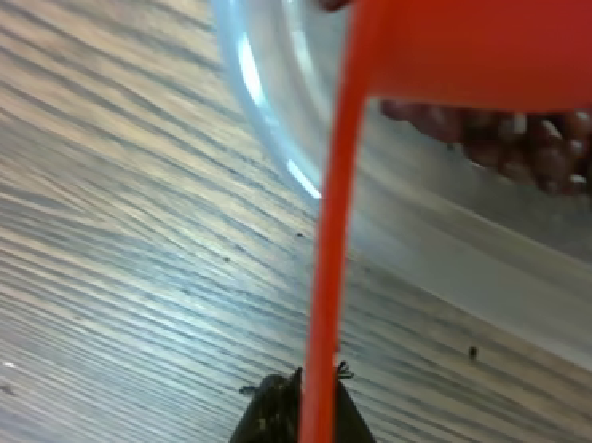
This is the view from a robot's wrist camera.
### Let me know the depth of the spot at (x=86, y=96). Roughly is fine.
Roughly 147 millimeters.

### Distance of the spot at (x=367, y=301) from the lens? Roughly is fine.
Roughly 146 millimeters.

### Depth of the spot at (x=294, y=10) from the viewer? Roughly is fine.
Roughly 124 millimeters.

### What's the length of the vector from the spot at (x=367, y=301) to the spot at (x=313, y=203)? Roughly is fine.
Roughly 32 millimeters.

### Estimate the distance that separates the spot at (x=101, y=394) and the spot at (x=18, y=168). Roughly is fine.
Roughly 81 millimeters.

